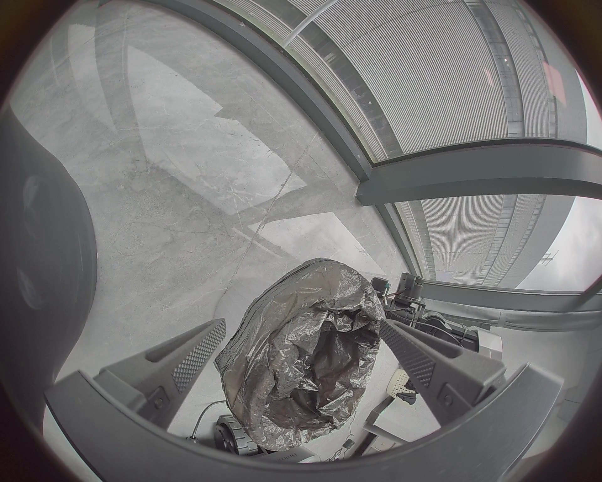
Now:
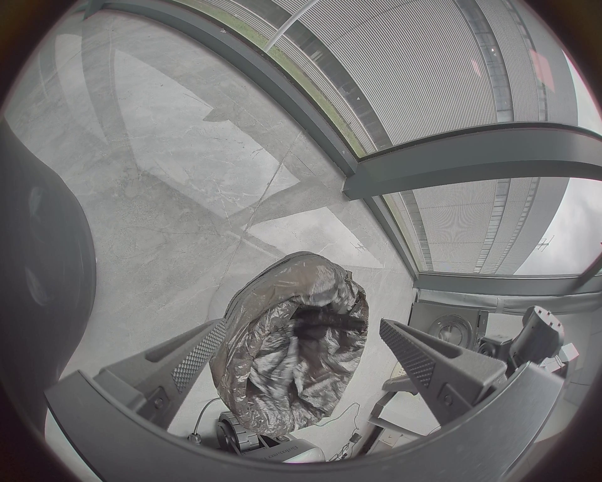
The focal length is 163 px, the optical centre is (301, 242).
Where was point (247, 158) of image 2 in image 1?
[262, 157]
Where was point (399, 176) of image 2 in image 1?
[415, 185]
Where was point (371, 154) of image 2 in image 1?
[385, 160]
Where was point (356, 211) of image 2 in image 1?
[367, 218]
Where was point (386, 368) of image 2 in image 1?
[384, 376]
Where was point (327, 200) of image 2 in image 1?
[340, 204]
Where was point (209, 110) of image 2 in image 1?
[225, 104]
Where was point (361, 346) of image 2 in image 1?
[372, 360]
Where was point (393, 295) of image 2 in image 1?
hidden
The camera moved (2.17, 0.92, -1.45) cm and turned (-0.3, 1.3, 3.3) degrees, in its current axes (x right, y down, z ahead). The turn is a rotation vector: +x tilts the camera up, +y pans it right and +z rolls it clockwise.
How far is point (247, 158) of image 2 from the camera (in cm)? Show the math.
Same point in image 1: (262, 157)
Lens distortion: too large to triangulate
Depth ≈ 36.3 cm
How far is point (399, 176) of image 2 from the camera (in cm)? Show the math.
Same point in image 1: (415, 185)
Lens distortion: too large to triangulate
Depth ≈ 45.0 cm
